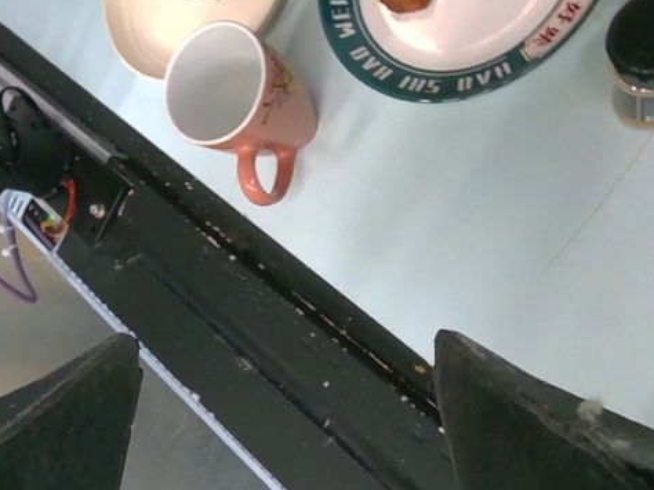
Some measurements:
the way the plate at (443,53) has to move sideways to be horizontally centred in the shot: left.
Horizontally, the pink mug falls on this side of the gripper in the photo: left
